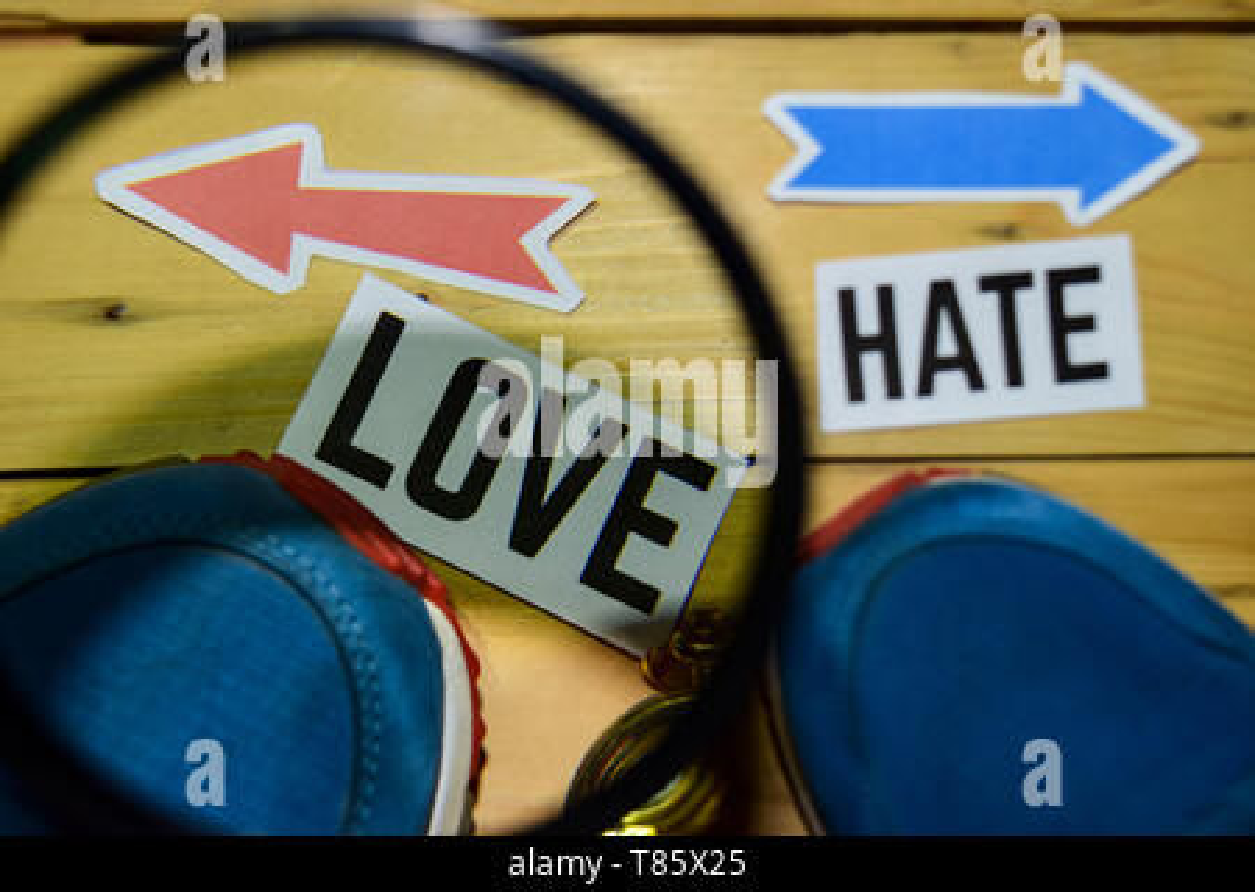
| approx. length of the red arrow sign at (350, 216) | 8.8 centimetres |
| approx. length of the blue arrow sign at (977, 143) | 7.8 centimetres |
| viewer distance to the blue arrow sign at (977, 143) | 29.3 centimetres |
